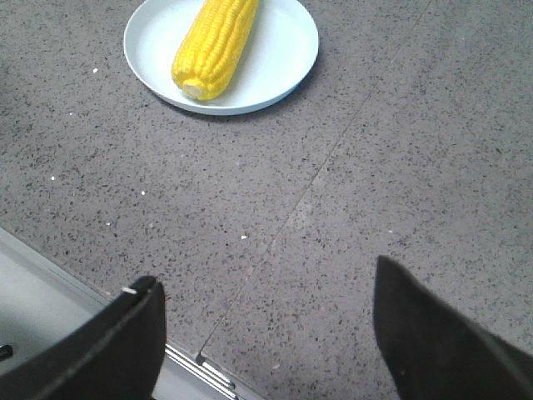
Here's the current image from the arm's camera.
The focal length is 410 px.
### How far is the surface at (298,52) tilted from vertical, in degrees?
60 deg.

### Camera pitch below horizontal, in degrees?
60 deg.

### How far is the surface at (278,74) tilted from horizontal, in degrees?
11 deg.

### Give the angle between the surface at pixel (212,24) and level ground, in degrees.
3 deg.

